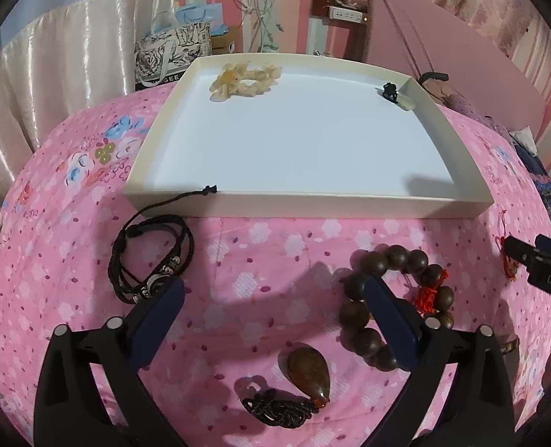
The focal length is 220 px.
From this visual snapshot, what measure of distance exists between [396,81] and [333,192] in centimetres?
25.7

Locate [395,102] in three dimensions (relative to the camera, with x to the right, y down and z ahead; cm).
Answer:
(17.2, -17.1, 25.1)

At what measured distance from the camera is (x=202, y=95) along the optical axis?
236 mm

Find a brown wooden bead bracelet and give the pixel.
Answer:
(354,315)

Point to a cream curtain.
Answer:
[57, 93]

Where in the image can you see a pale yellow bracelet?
(245, 79)

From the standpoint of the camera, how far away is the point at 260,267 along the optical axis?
0.145m

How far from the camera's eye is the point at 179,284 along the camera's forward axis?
0.099 m

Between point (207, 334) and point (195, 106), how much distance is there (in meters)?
0.238

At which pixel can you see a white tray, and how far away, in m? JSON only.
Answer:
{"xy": [309, 203], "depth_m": 0.143}

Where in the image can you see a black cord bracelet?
(150, 257)

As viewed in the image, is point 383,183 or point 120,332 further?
point 383,183

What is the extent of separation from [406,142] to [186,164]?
9.27 inches

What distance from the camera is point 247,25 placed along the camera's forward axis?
2.194 ft

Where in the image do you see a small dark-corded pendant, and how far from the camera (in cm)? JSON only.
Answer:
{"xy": [395, 93], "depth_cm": 24.3}

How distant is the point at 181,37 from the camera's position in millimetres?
411

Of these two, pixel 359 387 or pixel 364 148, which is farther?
pixel 364 148

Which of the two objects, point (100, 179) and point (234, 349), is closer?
point (234, 349)

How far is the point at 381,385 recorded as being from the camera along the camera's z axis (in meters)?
0.106

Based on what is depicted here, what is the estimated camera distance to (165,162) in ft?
0.601

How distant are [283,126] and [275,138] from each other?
0.78 inches

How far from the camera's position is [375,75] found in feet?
0.839

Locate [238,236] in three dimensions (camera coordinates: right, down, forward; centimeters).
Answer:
(-2.6, 0.9, 15.4)
